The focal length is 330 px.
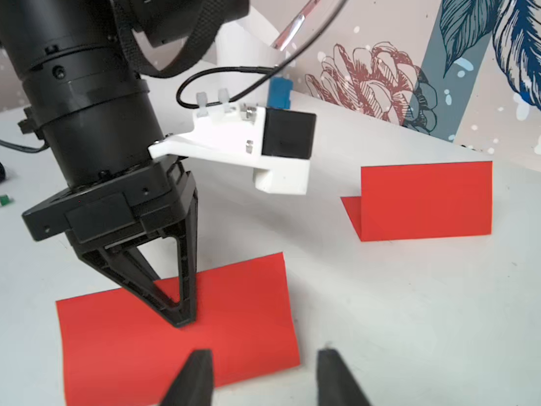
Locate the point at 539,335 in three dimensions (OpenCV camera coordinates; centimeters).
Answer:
(21.6, 9.9, 28.1)

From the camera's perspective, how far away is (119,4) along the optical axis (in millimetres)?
145

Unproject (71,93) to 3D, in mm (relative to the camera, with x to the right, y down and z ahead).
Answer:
(-91, -47, 144)

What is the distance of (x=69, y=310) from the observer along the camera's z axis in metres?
0.20

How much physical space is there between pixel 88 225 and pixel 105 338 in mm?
83

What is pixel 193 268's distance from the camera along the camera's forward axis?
191mm

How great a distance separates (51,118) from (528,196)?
516mm

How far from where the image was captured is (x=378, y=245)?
34.7 centimetres

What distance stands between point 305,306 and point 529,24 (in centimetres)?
49.9

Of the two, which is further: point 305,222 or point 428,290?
point 305,222

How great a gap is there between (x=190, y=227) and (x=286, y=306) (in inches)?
3.20

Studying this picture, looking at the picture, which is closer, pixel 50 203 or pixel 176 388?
pixel 176 388

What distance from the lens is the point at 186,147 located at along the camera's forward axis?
165mm

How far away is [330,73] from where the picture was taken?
25.85 inches

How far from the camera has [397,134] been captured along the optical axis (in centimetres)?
53.9

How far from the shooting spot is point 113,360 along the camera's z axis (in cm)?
19.8

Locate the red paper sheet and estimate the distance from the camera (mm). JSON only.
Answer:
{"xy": [139, 365], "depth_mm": 202}

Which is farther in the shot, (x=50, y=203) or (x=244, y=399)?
(x=244, y=399)
